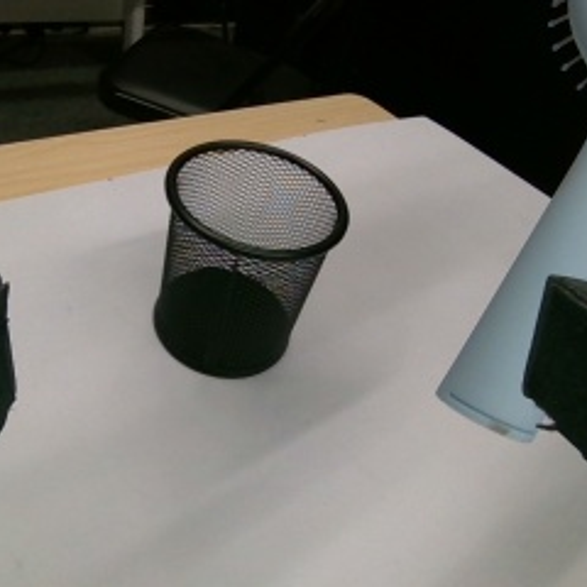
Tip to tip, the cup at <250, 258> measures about 5.1 inches.
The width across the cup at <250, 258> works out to 2.9 inches.
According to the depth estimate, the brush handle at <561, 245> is 6.0 inches from the camera.
